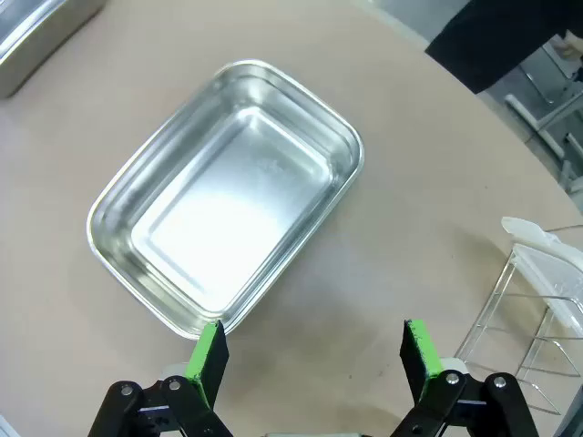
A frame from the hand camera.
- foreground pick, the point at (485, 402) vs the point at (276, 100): point at (485, 402)
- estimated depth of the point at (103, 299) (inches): 9
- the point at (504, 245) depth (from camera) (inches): 11
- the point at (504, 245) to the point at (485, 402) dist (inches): 10
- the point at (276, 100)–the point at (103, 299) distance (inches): 8
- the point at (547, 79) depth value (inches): 59
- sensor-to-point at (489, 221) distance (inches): 11
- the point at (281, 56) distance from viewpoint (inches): 11
